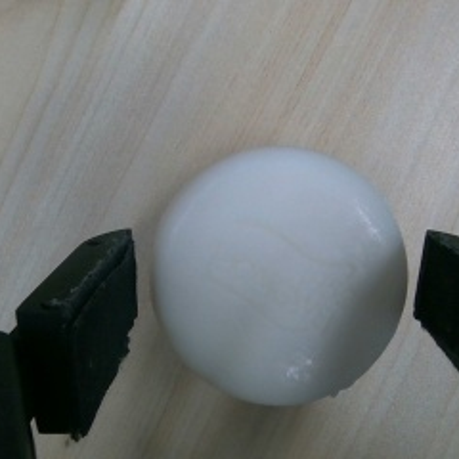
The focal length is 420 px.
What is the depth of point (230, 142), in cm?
13.5
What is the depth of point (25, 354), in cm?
6.6
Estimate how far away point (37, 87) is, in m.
0.133
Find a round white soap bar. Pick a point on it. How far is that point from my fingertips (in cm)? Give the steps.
Where the fingertips would meet: at (276, 257), depth ≈ 11.4 cm
Round white soap bar: at (282, 261), depth ≈ 8.2 cm
Ahead = object depth - fingertip depth = 8.2 - 11.4 = -3.2 cm
Right of the fingertips ≈ -0.2 cm
Down from the fingertips ≈ -0.1 cm
Distance = sqrt(ahead^2 + right^2 + down^2) = sqrt((-3.2)^2 + (-0.2)^2 + (-0.1)^2) = 3.2 cm
